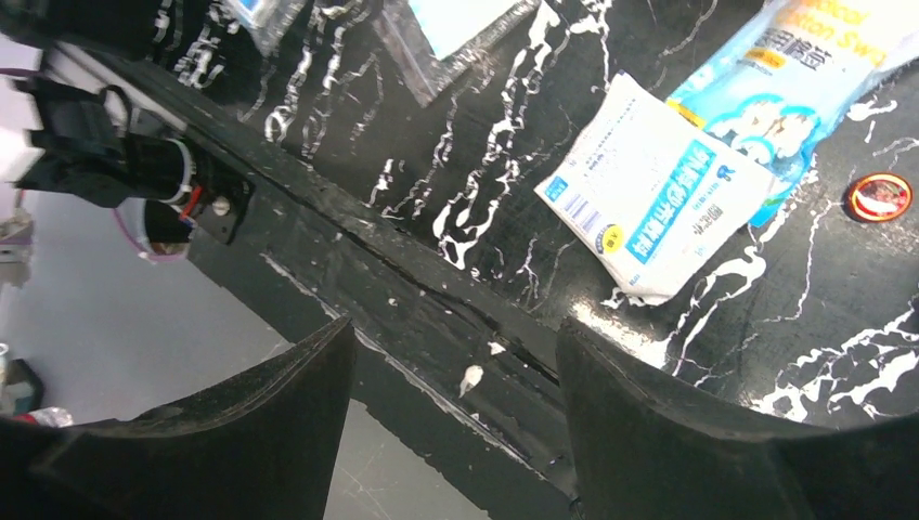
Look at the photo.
Q: Judging by the image, how wide do you think the white-and-blue packet at (661,184) is? [inches] Reply in plain English.
A: Best guess: 4.1 inches.
Q: How far into the scene is the white-and-blue packet at (661,184), counting from the camera? [inches] Reply in plain English.
A: Estimated at 10.5 inches.
